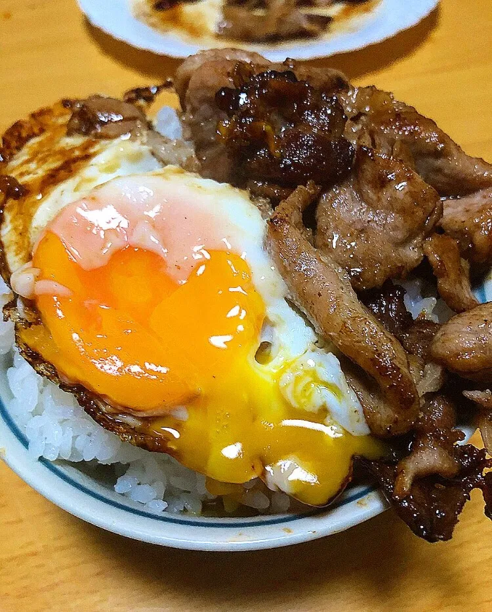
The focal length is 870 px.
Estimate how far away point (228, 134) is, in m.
0.21
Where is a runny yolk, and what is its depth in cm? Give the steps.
Position in the image: (187, 365)
Opposite edges: (35, 252), (344, 481)
Size in the image = √((344 − 35)² + (481 − 252)²) = 385 px
Actual size ≈ 8.4 cm
Distance = focal length × actual size / size in the image = 870 × 8.4 / 385 = 19.0 cm
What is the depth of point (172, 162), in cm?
22.5
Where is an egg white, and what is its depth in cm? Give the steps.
Position in the image: (246, 241)
Opposite edges: (97, 149), (367, 427)
Size in the image = √((367 − 97)² + (427 − 149)²) = 388 px
Actual size ≈ 8.8 cm
Distance = focal length × actual size / size in the image = 870 × 8.8 / 388 = 19.7 cm
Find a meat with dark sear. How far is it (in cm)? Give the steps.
Position in the image: (340, 313)
Opposite edges: (275, 210), (411, 425)
Size in the image = √((411 − 275)² + (425 − 210)²) = 254 px
Actual size ≈ 5.5 cm
Distance = focal length × actual size / size in the image = 870 × 5.5 / 254 = 18.8 cm
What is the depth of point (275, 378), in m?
0.19
